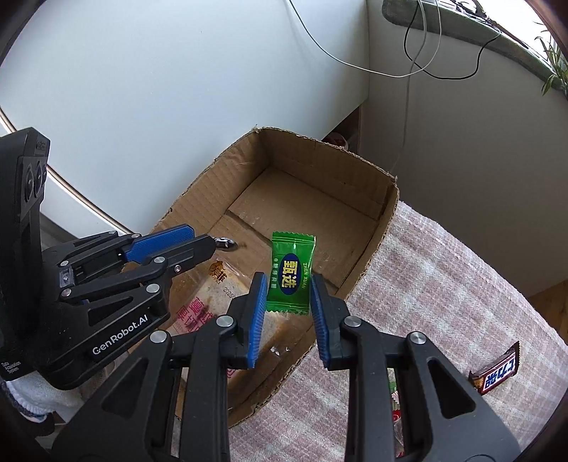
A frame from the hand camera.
To get to the pink checked cloth near x=422, y=281, must the green candy near x=293, y=251 move right or left in the picture? Answer: Right
Does the green candy near x=293, y=251 measure narrower than 0.05 m? Write 1 for yes and 0 for no. Answer: 1
